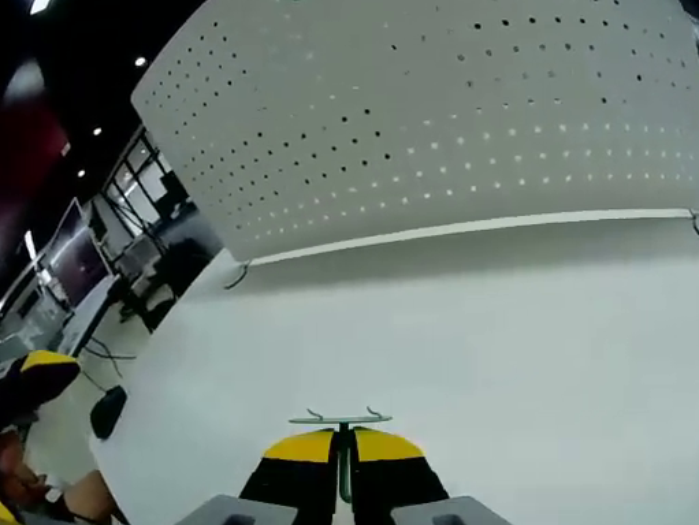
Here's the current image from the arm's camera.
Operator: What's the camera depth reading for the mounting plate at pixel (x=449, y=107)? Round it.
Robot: 22 cm
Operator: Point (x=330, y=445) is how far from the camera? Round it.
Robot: 8 cm
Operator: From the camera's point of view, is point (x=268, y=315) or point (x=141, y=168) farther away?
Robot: point (x=141, y=168)
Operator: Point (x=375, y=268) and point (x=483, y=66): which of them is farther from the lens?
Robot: point (x=375, y=268)
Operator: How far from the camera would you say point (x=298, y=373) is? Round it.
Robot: 24 cm
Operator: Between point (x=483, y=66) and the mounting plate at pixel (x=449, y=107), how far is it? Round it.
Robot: 5 cm
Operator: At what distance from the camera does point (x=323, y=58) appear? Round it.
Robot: 23 cm
